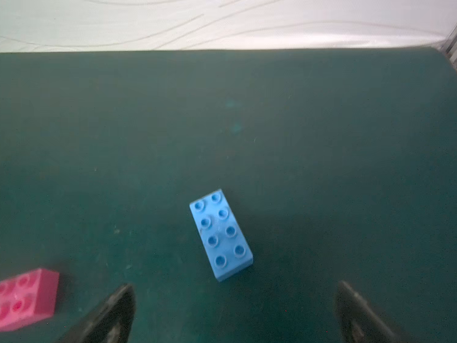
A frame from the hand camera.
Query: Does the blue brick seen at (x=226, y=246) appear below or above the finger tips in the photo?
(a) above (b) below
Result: (a)
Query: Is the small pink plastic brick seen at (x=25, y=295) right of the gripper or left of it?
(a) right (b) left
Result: (b)
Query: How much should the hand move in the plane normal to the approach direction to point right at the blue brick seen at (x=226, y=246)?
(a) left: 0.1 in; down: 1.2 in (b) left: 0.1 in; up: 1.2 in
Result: (a)
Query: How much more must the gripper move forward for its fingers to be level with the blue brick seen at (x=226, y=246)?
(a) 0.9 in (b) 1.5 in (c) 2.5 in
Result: (c)
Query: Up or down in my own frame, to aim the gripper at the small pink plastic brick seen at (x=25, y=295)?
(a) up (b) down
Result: (b)
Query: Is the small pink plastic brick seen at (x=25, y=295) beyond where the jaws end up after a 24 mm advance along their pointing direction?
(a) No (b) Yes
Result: (b)
